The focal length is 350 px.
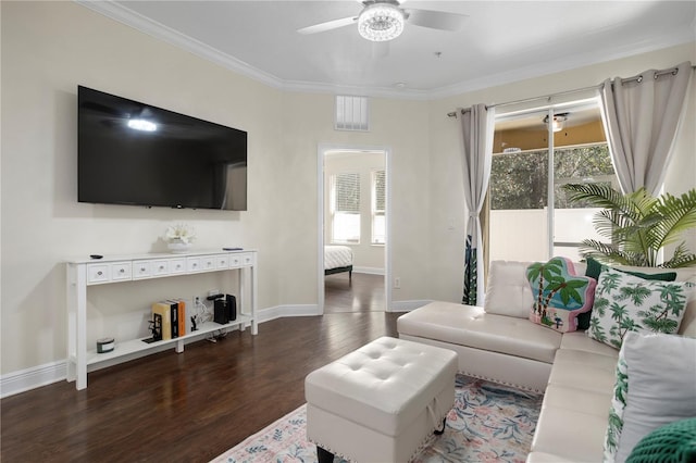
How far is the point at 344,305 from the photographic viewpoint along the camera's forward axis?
522 cm

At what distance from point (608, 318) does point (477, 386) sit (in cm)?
100

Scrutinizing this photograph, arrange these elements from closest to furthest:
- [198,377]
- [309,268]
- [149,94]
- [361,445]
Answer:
1. [361,445]
2. [198,377]
3. [149,94]
4. [309,268]

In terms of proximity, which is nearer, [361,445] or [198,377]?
[361,445]

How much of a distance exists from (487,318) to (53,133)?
3.65 meters

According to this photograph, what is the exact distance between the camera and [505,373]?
2.39 m

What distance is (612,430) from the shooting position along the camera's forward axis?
97 centimetres

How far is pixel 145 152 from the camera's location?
309 cm

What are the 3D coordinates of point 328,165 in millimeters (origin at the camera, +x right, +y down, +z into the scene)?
(-495, -1711, 9109)

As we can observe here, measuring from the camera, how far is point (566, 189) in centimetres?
377

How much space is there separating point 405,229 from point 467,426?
3122 mm

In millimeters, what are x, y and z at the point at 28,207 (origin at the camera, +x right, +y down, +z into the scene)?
(-2311, -177, 2537)

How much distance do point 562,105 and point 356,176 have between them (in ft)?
17.2

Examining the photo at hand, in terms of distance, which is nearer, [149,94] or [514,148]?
[149,94]

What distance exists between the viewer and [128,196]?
9.78 feet

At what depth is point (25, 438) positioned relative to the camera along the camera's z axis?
197 cm

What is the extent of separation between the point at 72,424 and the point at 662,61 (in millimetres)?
5743

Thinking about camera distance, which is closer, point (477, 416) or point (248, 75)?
point (477, 416)

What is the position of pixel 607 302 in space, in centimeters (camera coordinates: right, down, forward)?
(163, 45, 220)

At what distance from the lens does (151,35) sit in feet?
10.6

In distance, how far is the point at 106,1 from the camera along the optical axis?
9.43 feet

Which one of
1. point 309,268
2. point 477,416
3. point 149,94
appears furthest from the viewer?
point 309,268

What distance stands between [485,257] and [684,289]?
2.65 meters
